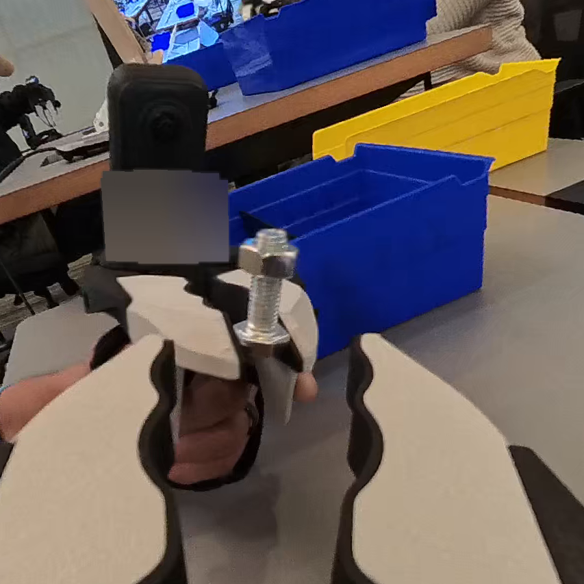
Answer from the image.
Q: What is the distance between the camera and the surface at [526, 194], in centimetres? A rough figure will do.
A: 65 centimetres
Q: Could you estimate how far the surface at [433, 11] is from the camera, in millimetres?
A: 962 millimetres
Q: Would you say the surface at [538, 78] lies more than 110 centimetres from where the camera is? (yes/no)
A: no
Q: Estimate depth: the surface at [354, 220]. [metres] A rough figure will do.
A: 0.39 metres
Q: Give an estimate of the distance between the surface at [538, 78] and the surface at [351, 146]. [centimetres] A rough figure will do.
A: 24 centimetres
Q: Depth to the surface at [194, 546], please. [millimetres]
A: 281 millimetres
